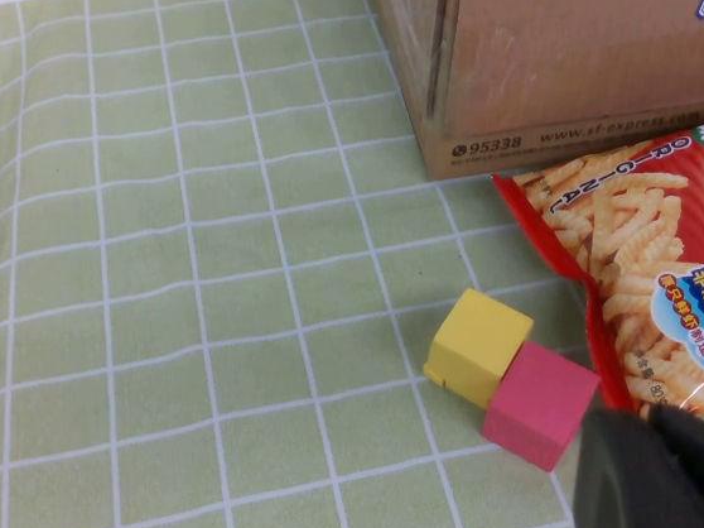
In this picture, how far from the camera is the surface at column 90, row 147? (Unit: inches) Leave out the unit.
18.4

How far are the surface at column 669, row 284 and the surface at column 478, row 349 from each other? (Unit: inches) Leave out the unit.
3.4

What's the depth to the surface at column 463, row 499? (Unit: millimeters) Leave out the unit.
337

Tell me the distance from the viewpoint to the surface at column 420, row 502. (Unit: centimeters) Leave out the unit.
33.7

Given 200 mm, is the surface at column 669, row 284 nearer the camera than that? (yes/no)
No.

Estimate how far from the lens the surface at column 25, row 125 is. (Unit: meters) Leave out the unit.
0.480

